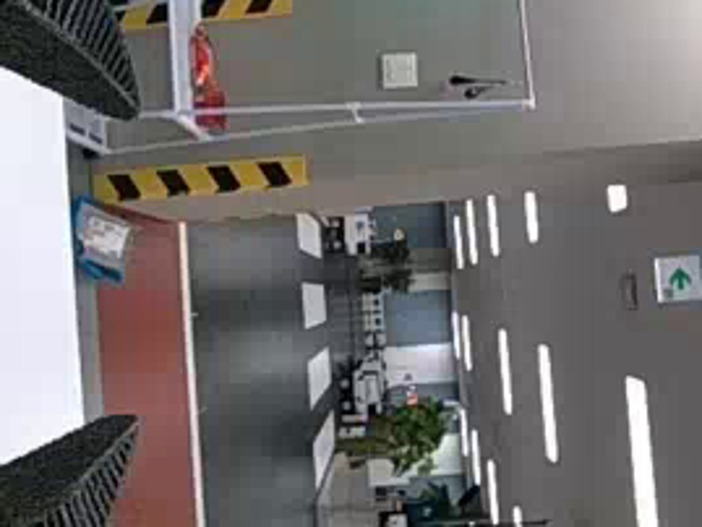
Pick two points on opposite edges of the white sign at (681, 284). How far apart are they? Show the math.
Actual size ~ 22.4 cm
Opposite edges: (680, 258), (683, 302)
Size in the image = sqrt((683 - 680)**2 + (302 - 258)**2) = 44 px
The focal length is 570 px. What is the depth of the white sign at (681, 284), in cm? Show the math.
Distance = focal length * actual size / size in the image = 570 * 22.4 / 44 = 290.2 cm
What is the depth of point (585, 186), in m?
2.688
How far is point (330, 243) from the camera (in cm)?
1007.1
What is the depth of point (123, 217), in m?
2.361
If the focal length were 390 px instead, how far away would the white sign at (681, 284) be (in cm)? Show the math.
Distance = focal length * actual size / size in the image = 390 * 22.4 / 44 = 198.5 cm
